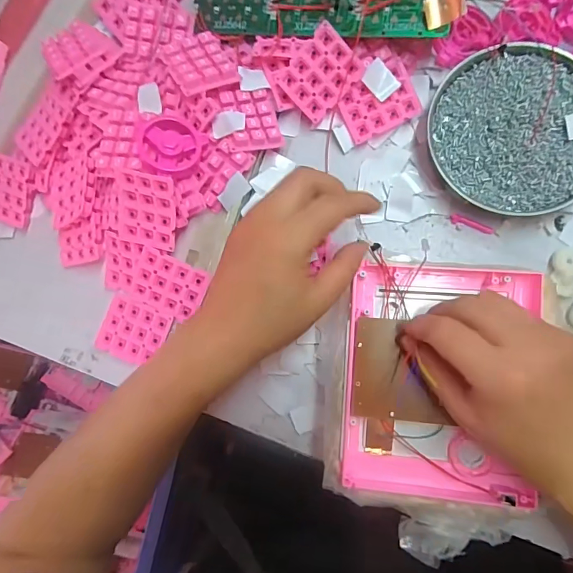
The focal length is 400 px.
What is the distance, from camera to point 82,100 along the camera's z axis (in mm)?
352

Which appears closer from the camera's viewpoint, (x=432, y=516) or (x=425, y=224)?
(x=432, y=516)

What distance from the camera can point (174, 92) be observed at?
0.341 metres

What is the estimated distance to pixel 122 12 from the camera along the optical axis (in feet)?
1.175

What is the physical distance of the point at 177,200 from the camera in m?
0.326

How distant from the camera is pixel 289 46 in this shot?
0.333 meters

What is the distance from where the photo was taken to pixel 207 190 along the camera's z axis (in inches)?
13.44

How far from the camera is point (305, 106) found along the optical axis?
343 millimetres

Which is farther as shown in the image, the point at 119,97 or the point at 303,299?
the point at 119,97

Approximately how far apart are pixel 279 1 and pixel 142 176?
0.192 metres

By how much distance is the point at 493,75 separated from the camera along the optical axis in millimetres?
325

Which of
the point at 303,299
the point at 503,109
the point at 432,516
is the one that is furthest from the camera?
the point at 503,109

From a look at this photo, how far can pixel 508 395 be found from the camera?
214 millimetres

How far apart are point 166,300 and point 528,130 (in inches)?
12.77

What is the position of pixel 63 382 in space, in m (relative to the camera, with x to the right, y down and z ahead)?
(-0.398, 0.171, 0.717)

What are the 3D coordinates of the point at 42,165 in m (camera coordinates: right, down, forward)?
(-0.217, -0.108, 0.358)

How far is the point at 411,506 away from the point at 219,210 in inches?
10.80

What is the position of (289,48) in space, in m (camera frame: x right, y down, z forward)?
(0.002, -0.198, 0.333)

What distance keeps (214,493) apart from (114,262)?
266mm

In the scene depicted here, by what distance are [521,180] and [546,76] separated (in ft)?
0.274

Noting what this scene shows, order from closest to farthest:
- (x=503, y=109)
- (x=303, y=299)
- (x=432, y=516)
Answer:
(x=303, y=299) → (x=432, y=516) → (x=503, y=109)

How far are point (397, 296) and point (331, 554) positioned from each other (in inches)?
10.93

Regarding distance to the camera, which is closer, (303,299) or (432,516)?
(303,299)
